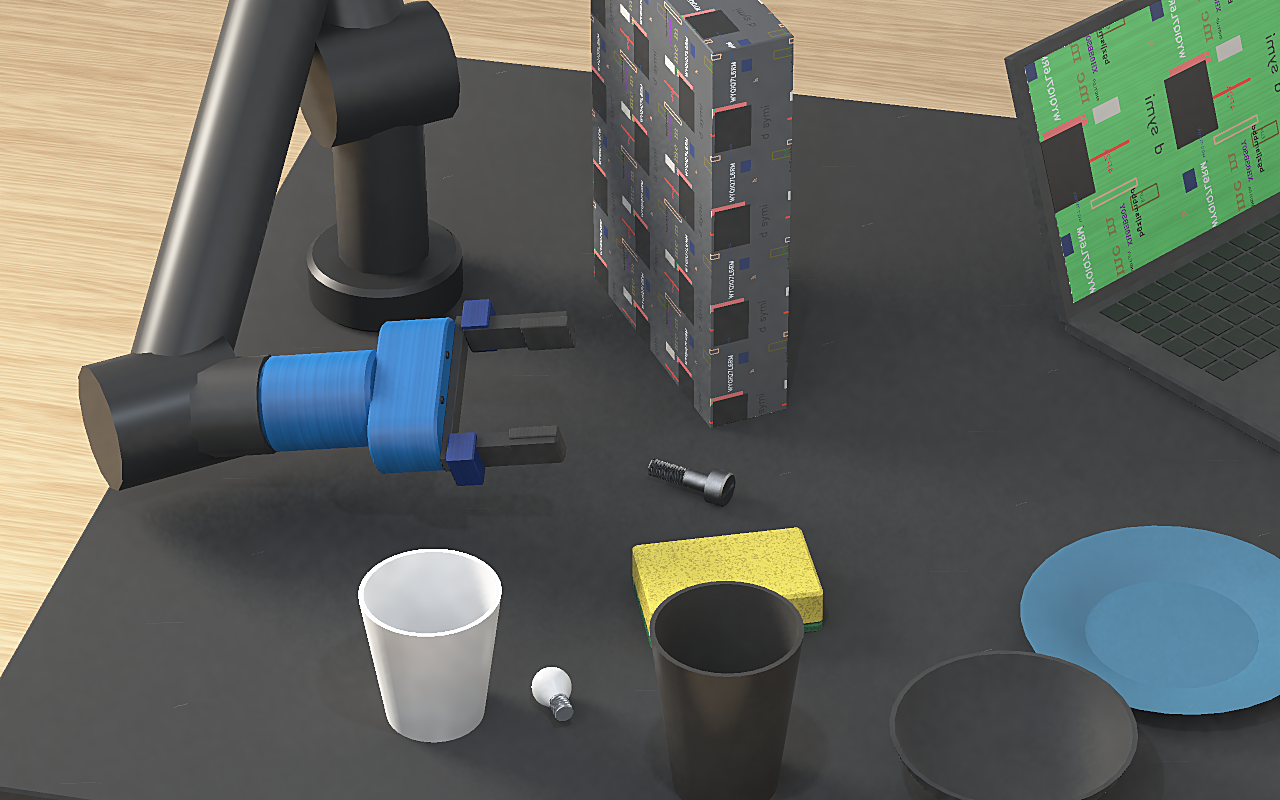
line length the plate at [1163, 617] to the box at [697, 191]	0.40 meters.
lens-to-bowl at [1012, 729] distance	2.27 meters.
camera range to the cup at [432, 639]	2.21 meters.
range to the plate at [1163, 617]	2.36 meters.
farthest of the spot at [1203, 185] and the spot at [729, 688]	The spot at [1203, 185].
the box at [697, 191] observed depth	2.45 meters.
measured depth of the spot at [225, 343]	2.43 meters.
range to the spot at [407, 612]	2.29 meters.
